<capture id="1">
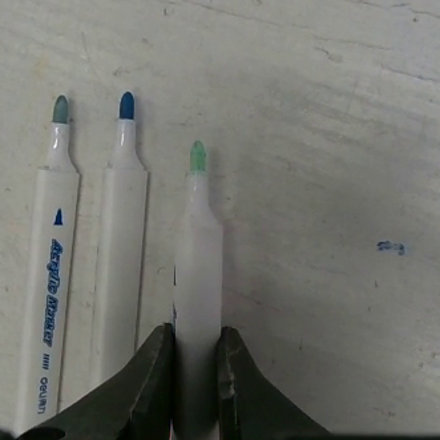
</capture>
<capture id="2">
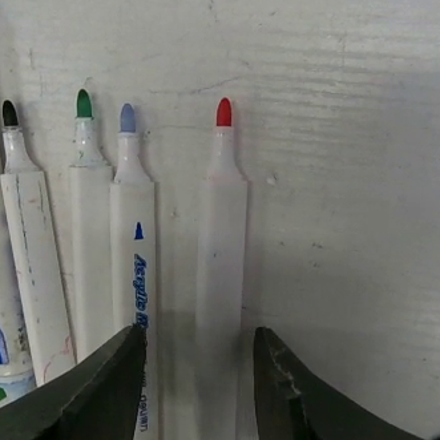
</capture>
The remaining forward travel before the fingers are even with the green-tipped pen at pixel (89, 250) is 20 mm.
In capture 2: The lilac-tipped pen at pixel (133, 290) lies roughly 24 mm from the fingertips.
